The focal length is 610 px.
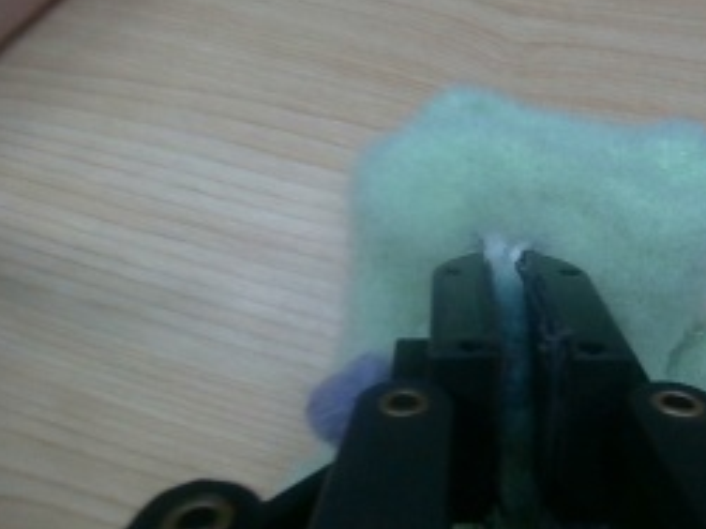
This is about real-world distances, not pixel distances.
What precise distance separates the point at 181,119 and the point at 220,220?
46 millimetres

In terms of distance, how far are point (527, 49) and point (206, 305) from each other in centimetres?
12.8

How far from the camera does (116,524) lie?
13.1 cm

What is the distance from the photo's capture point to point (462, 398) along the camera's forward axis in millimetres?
72

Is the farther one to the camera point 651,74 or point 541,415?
point 651,74

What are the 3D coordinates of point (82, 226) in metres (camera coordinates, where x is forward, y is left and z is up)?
(0.180, 0.073, 0.010)

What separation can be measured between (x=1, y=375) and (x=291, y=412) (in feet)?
0.236

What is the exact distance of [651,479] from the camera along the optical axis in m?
0.057

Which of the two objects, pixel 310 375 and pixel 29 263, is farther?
pixel 29 263

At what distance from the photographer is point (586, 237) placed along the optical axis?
0.120 metres

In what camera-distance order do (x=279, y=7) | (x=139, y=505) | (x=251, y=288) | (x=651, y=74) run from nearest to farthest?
(x=139, y=505) → (x=251, y=288) → (x=651, y=74) → (x=279, y=7)

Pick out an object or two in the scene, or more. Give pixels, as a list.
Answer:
- top green glove (544, 167)

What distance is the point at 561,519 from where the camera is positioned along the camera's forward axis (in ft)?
0.248

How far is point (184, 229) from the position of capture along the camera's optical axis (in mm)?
174

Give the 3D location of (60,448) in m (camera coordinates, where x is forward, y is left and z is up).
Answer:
(0.143, 0.063, -0.041)

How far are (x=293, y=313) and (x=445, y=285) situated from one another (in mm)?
68

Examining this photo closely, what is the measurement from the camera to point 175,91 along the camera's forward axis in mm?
208

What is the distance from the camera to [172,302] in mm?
161
